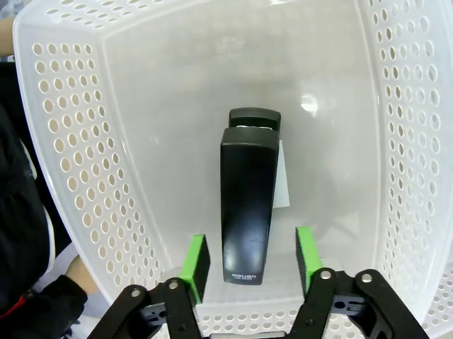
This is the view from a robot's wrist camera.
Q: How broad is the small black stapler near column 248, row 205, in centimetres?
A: 2.8cm.
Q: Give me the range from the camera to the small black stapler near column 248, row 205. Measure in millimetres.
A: 138mm.
